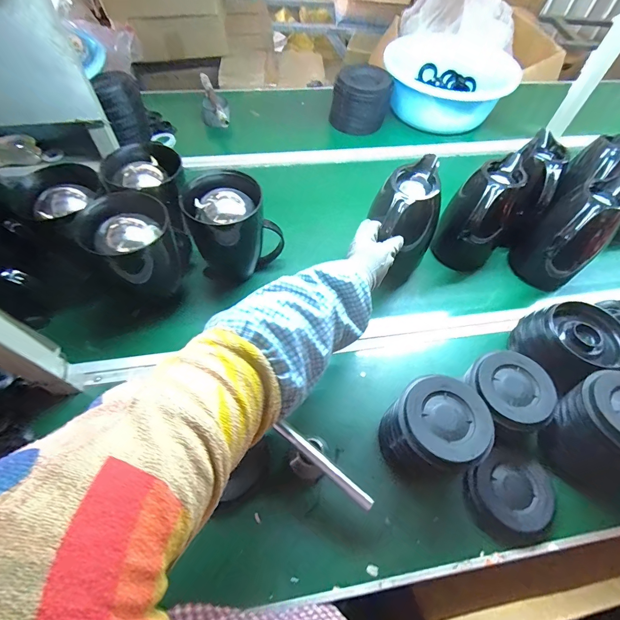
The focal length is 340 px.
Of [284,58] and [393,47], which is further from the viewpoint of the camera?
[284,58]

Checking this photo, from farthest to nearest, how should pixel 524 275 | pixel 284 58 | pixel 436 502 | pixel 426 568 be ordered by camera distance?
pixel 284 58 → pixel 524 275 → pixel 436 502 → pixel 426 568

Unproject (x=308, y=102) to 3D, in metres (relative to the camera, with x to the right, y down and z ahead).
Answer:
(-0.004, -0.618, 1.009)

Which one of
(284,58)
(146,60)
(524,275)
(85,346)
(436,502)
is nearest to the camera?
(436,502)

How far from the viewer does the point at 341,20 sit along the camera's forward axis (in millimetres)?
2175

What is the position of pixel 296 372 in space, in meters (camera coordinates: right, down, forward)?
(-0.013, 0.063, 0.338)

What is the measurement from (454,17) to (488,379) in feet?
5.92

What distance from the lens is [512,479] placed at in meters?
0.49

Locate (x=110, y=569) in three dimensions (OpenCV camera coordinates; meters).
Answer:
(-0.091, 0.118, 0.154)

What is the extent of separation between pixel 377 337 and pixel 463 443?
0.830ft

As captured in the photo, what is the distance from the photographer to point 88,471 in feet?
0.56

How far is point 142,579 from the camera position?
168 mm

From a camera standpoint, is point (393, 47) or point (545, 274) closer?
point (545, 274)

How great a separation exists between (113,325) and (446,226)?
691 millimetres

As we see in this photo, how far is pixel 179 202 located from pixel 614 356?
0.72 meters

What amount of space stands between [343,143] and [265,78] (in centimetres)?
52.6

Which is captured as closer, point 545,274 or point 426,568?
point 426,568

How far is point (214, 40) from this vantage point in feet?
4.34

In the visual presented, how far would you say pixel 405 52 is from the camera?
102.9 cm

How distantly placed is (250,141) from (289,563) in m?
1.05

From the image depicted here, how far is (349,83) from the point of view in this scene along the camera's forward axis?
2.927 ft

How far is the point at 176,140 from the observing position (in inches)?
36.67

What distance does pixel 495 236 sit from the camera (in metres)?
0.67
